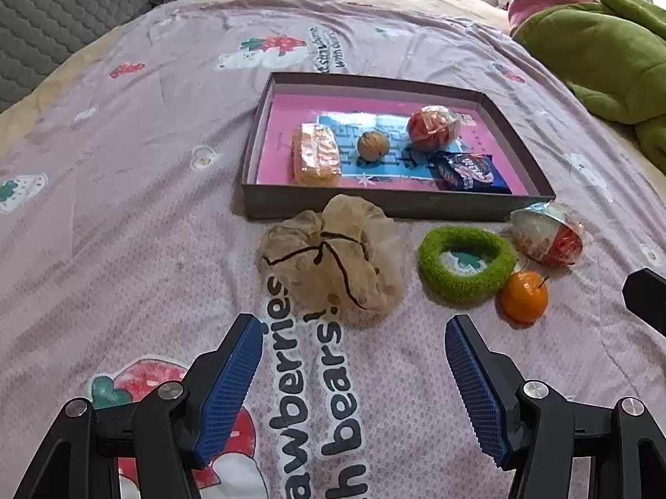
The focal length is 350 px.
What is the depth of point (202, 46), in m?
0.520
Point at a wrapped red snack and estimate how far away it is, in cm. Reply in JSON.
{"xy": [550, 235], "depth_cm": 25.8}
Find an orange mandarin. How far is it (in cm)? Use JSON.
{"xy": [525, 297], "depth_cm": 22.8}
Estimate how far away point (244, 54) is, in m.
0.505
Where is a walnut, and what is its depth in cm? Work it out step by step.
Location: (372, 145)
Edges: (356, 149), (390, 145)
Apparent size = √((390 − 356)² + (149 − 145)²) = 34 px
Real size ≈ 3.4 cm
Depth = focal length × real size / apparent size = 350 × 3.4 / 34 = 35.0 cm
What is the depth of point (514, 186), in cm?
35.7
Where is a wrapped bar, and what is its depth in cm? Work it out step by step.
Location: (315, 154)
Edges: (292, 154), (338, 154)
Apparent size = 338 − 292 = 46 px
Real size ≈ 4.2 cm
Depth = focal length × real size / apparent size = 350 × 4.2 / 46 = 32.0 cm
